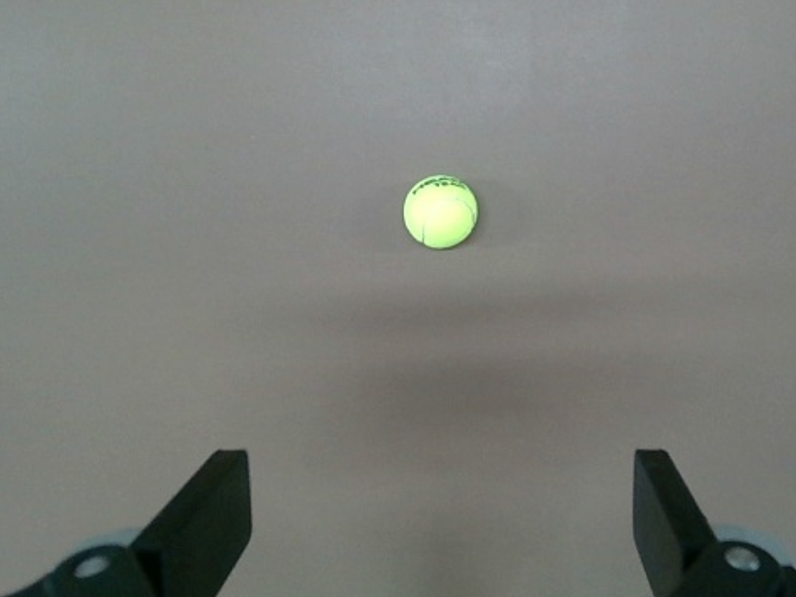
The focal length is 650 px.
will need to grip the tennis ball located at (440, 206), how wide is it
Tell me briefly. Looks like 2.5 inches.
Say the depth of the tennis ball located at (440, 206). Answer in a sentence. The camera is 22.5 inches from the tennis ball located at (440, 206).
